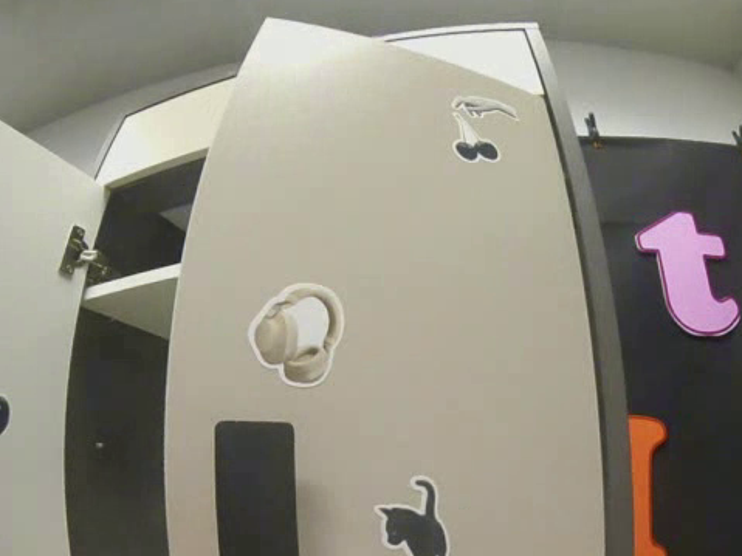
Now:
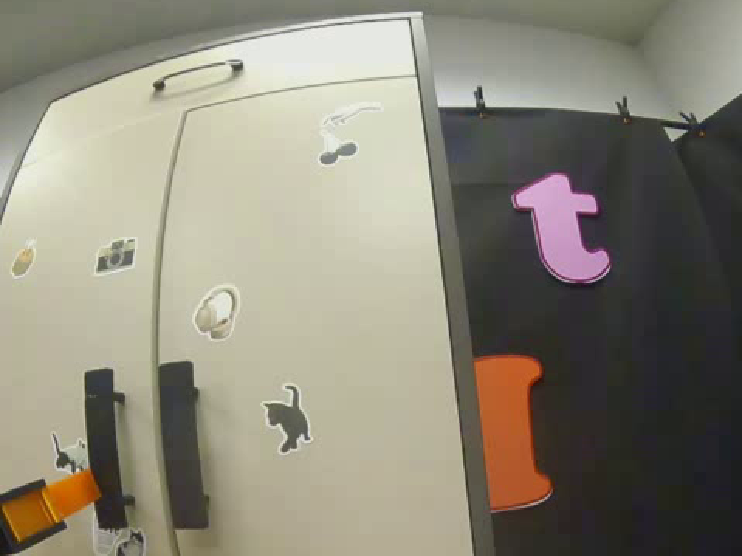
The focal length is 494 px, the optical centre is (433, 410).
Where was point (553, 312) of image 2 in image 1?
[680, 367]
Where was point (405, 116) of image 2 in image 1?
[536, 134]
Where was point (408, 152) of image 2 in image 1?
[543, 172]
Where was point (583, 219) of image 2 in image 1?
[710, 263]
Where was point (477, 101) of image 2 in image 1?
[590, 129]
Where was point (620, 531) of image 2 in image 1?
out of view
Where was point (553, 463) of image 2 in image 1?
[670, 533]
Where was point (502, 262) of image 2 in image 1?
[627, 310]
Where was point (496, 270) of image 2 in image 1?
[621, 318]
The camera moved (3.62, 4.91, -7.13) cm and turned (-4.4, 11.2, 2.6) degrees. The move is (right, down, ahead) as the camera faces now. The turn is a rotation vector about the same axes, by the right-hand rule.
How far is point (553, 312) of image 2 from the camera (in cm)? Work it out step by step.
Match in image 1: (680, 367)
Lens distortion: too large to triangulate
Depth ≈ 90.7 cm
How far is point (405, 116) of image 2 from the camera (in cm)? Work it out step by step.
Match in image 1: (536, 134)
Lens distortion: too large to triangulate
Depth ≈ 39.9 cm
